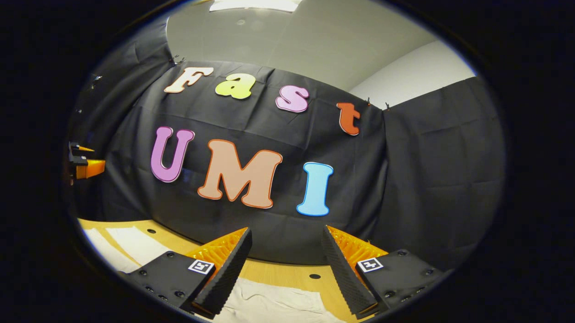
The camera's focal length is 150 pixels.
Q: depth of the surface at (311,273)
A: ~0.541 m.
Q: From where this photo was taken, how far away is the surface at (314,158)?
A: ~0.733 m.
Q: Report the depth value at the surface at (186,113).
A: ~0.626 m.
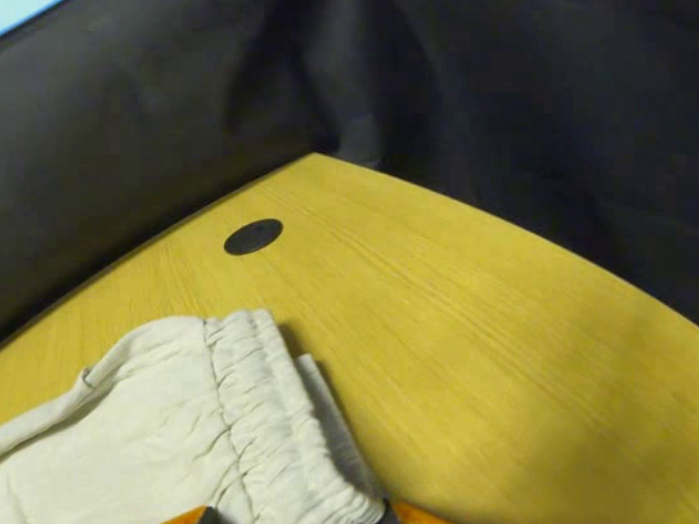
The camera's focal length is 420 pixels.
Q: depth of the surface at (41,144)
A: ~0.312 m.
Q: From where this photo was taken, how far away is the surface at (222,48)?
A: ~0.379 m.
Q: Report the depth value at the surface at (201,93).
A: ~0.393 m.
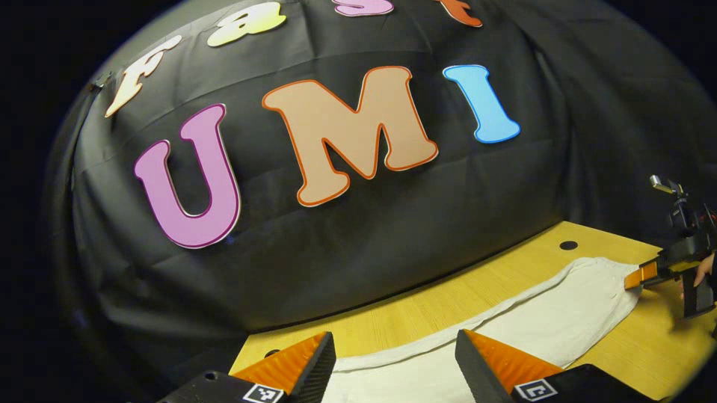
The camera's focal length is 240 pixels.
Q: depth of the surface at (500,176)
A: ~0.551 m.
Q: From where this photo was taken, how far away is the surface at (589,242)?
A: ~0.421 m.
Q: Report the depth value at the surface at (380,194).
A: ~0.523 m.
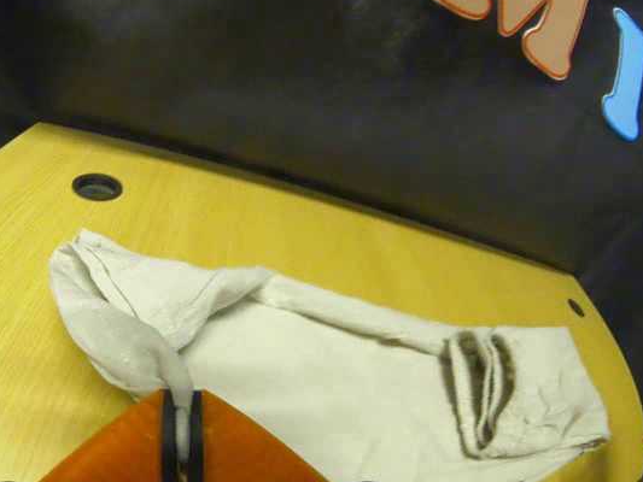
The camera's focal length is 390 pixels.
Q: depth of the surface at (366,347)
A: ~0.299 m.
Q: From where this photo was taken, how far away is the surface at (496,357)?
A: ~0.309 m.
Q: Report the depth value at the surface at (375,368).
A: ~0.287 m.
